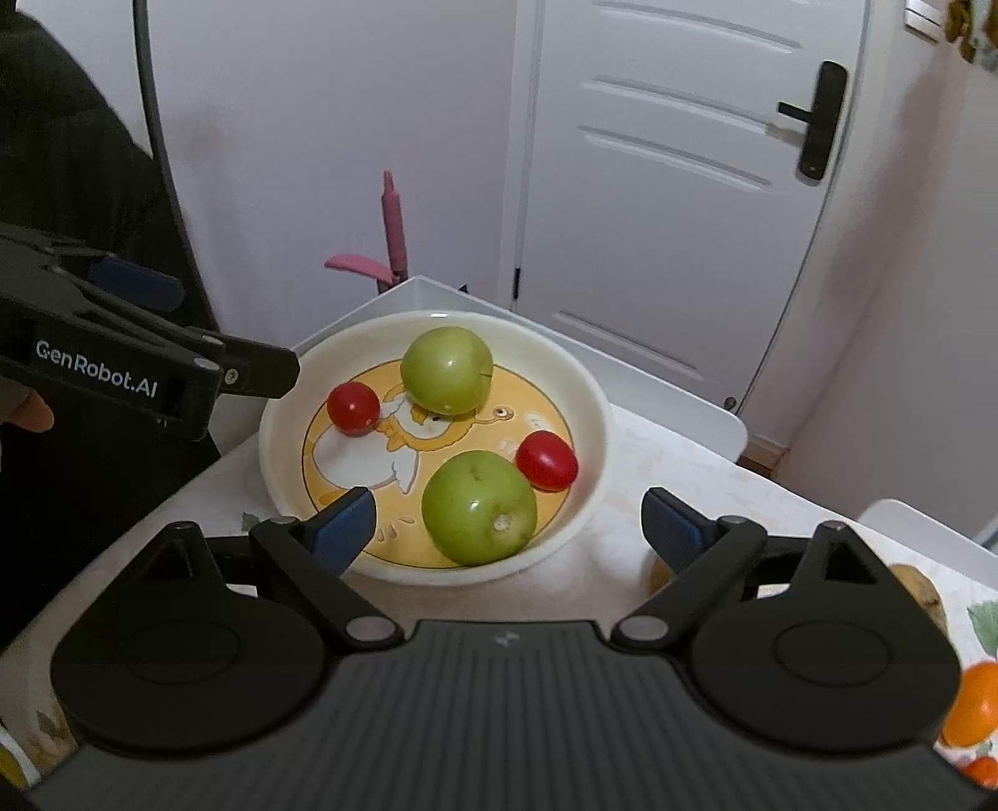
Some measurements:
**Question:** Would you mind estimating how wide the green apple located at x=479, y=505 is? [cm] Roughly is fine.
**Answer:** Somewhere near 5 centimeters.

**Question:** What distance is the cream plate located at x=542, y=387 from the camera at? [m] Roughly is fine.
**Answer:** The camera is 0.31 meters from the cream plate located at x=542, y=387.

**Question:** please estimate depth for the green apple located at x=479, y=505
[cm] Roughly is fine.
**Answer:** It's 19 centimeters away.

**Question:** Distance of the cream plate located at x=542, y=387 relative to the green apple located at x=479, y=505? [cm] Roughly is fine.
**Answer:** Straight line: 13 centimeters.

